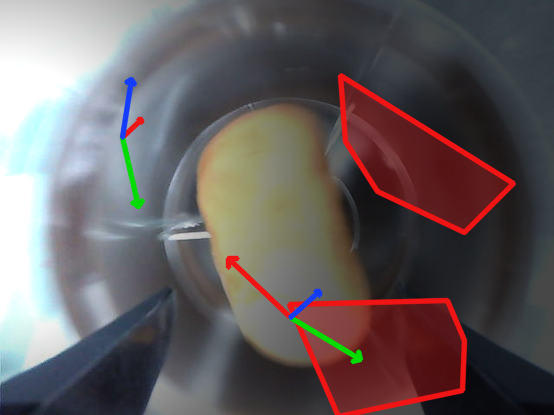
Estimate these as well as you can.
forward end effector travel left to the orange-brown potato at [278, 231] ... 1.0 cm
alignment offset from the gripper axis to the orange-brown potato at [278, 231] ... 0.3 cm left, then 1.9 cm up
